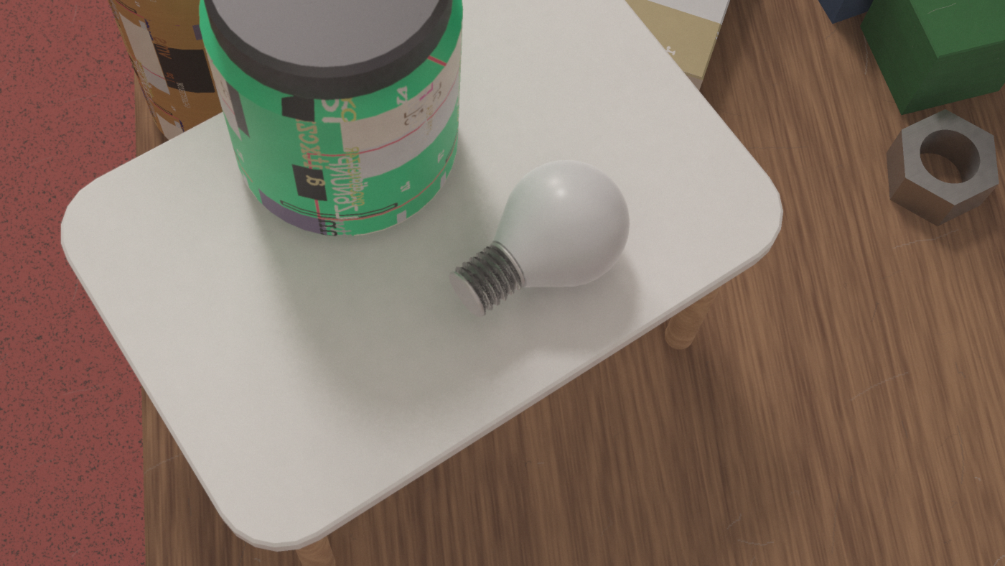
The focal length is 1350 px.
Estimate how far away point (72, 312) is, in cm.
125.7
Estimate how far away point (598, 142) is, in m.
0.449
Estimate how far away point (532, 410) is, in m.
0.522
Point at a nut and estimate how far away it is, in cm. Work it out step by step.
Pixel: (955, 148)
Edge pixels: (894, 141), (989, 194)
Span in the image = √((989 − 894)² + (194 − 141)²) = 109 px
Real span ≈ 4.3 cm
Depth = focal length × real span / span in the image = 1350 × 4.3 / 109 = 53.3 cm
